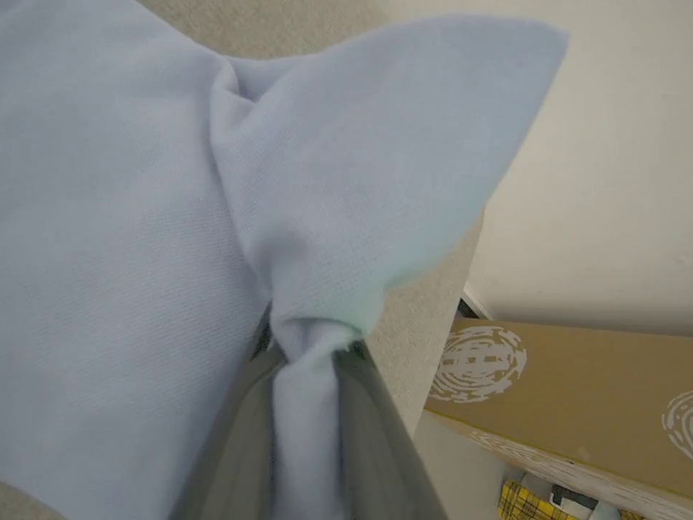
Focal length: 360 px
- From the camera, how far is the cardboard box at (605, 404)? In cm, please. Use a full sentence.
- Along the camera's viewing axis, the cardboard box at (605, 404) is 56.8 cm out.
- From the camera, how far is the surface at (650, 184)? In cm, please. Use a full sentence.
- Along the camera's viewing axis, the surface at (650, 184) is 47.6 cm out.
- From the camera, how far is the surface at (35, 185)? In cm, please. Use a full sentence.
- Along the camera's viewing axis, the surface at (35, 185) is 8.8 cm out.
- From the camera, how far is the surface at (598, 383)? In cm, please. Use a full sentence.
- Along the camera's viewing axis, the surface at (598, 383) is 60.2 cm out.
